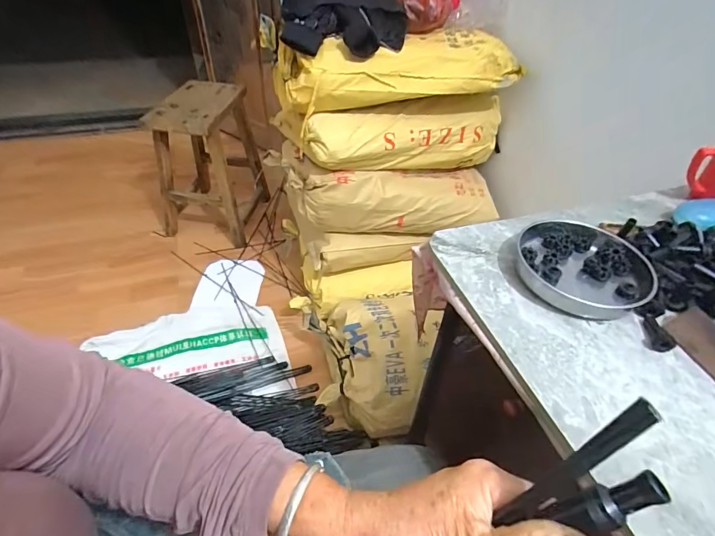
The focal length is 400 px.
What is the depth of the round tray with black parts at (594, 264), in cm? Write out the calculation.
Edge pixels: (516, 238), (654, 296)
Actual span ≈ 16.7 cm
Span in the image = √((654 - 516)² + (296 - 238)²) = 150 px
Depth = focal length · actual span / span in the image = 400 · 16.7 / 150 = 44.5 cm
